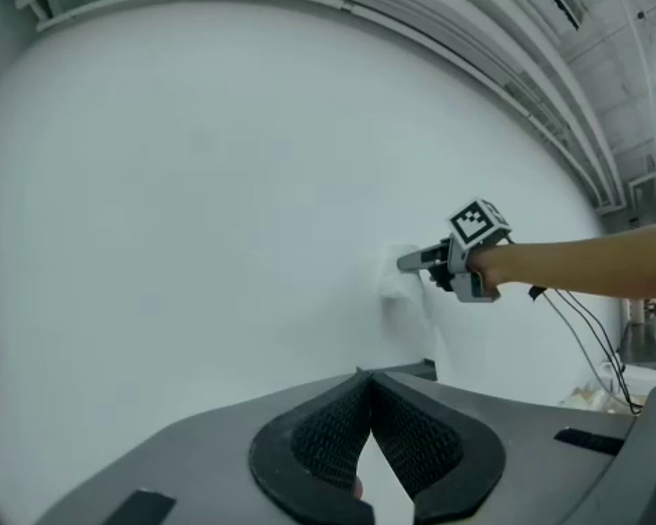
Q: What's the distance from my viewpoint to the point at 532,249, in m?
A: Approximately 0.221m.
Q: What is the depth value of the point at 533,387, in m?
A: 0.457m from the camera.
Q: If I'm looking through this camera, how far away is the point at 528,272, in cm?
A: Its depth is about 22.3cm.
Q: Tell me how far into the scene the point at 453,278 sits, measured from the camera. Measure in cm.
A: Estimated at 30.2cm.
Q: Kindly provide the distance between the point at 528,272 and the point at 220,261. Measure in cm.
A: Somewhere around 49.9cm.
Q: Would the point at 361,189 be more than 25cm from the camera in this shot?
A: Yes.
